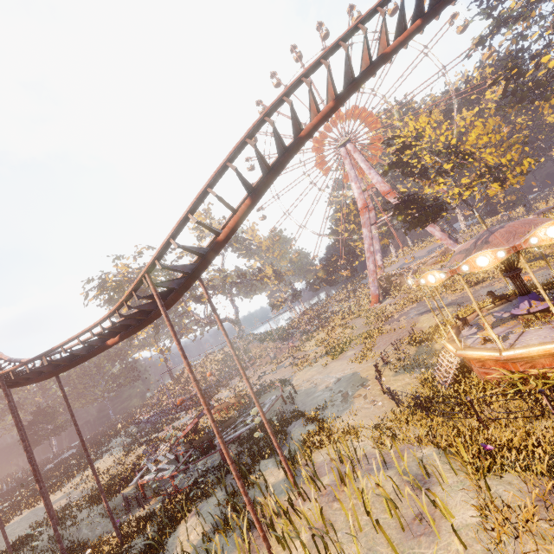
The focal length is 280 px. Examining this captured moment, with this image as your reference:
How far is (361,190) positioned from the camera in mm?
46469

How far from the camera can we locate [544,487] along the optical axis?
5855 millimetres

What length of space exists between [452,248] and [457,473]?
3958cm

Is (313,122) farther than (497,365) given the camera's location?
No

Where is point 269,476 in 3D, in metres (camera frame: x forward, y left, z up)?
(12.88, 0.34, -9.28)

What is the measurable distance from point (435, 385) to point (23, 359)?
22.1m

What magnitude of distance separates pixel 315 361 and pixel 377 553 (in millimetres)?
22712

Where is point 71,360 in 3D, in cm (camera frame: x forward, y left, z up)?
(1314, 975, -396)

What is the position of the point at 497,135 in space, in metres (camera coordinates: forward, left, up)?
(26.11, -20.77, 13.34)

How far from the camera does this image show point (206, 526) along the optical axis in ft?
38.0

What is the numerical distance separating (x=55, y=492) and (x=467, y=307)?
38.4 metres

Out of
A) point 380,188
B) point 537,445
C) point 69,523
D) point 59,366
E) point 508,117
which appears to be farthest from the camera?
point 508,117

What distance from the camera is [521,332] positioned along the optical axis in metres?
11.4

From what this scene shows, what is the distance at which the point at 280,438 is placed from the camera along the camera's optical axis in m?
15.9

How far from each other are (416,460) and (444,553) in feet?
9.48

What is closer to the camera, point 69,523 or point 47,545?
point 47,545

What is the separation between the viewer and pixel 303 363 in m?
31.4

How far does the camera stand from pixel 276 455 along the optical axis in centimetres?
1507

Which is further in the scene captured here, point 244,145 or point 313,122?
point 313,122

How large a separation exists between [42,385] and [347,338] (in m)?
72.6

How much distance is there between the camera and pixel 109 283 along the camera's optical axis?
42.9 metres

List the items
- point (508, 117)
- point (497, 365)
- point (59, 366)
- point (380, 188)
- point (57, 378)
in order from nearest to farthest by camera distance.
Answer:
point (497, 365), point (59, 366), point (57, 378), point (380, 188), point (508, 117)

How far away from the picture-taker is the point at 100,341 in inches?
511
